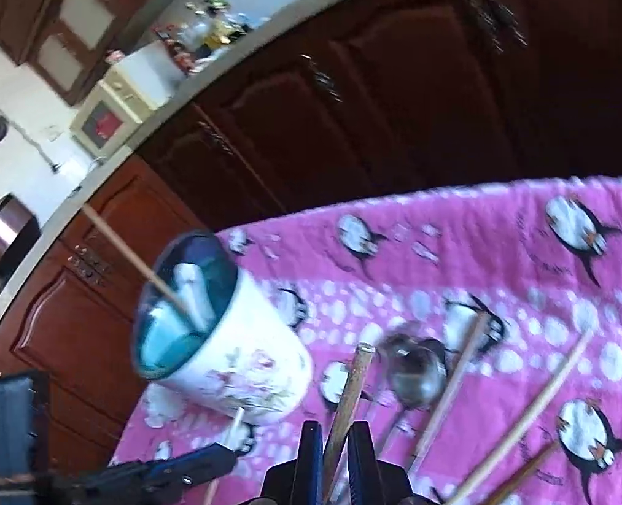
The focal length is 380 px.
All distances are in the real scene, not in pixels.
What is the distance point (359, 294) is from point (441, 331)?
3.51 inches

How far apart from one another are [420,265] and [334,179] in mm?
809

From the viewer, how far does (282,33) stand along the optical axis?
78.0cm

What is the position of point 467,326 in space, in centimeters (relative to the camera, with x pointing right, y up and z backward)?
(11.4, -5.0, -25.6)

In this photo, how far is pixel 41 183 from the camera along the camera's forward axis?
1.412m

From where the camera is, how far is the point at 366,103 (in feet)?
2.803

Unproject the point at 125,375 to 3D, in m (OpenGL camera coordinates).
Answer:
(-0.625, -0.380, -1.106)

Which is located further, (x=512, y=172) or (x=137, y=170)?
(x=137, y=170)

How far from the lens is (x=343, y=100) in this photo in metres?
0.871

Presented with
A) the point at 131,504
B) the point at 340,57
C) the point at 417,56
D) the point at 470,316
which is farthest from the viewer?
the point at 340,57

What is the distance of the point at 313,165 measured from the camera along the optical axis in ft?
3.487

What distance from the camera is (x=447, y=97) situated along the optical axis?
76.1 centimetres

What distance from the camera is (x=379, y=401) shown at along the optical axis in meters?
0.255

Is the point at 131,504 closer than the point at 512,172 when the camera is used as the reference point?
Yes

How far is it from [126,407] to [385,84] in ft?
3.984

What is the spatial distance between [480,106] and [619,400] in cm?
74.3

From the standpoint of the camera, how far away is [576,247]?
208mm

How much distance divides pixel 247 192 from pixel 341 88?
0.518 meters

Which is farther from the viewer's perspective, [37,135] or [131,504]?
[37,135]

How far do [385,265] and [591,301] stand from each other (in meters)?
0.171

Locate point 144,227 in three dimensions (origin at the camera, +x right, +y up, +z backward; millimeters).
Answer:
(-584, 111, -1256)

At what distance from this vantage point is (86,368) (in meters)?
1.008

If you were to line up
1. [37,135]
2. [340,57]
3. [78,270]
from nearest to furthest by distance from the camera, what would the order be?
[340,57], [78,270], [37,135]
